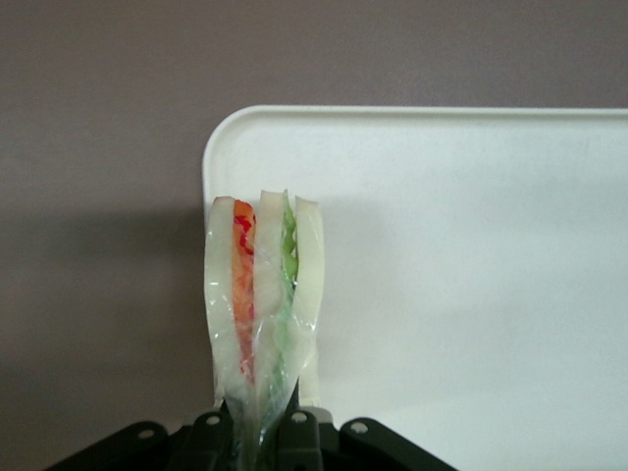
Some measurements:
From this vantage point, how far off is the tray at pixel x=471, y=246, in cm? Return JSON.
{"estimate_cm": 24.3}
Tell me the distance from the viewpoint to the sandwich at pixel x=264, y=294. (Unit: cm) Return JSON.
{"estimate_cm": 14.1}
Is the spot at pixel x=596, y=245 less than 15cm from the camera? Return JSON.
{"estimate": false}
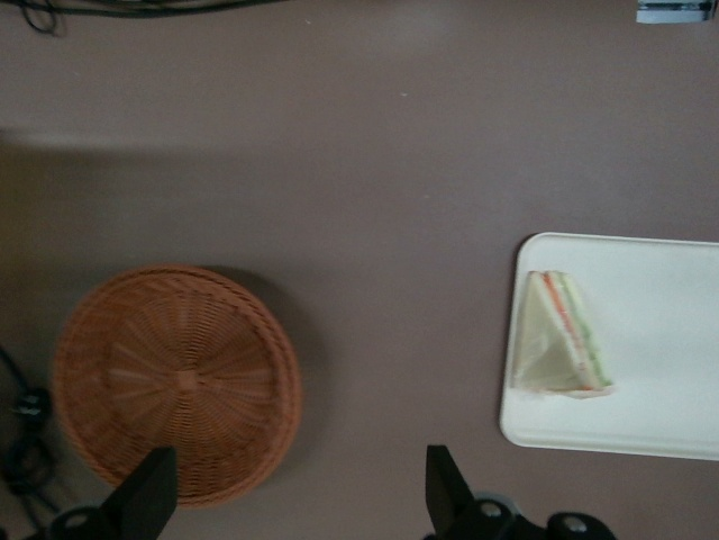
From this vantage point, how far off is the spot at pixel x=60, y=151, in cm? Return JSON.
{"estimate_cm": 53.2}
Tell me the distance from the viewpoint to the tray at pixel x=652, y=338. (Unit: cm) Return JSON.
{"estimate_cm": 52.5}
Is the spot at pixel x=593, y=231 less than 71cm from the camera? Return JSON.
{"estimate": true}
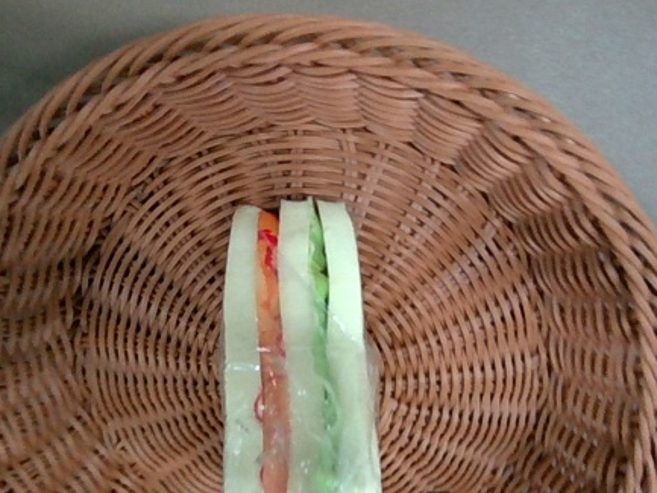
From this vantage point, how far off is the sandwich at pixel x=302, y=423, in cm? Return JSON.
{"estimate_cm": 19.1}
Tell me the distance from the viewpoint to the spot at pixel x=114, y=399. (Unit: cm) Return JSON.
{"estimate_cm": 26.1}
Is the spot at pixel x=490, y=117 less than 10cm from the camera? Return JSON.
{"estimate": false}
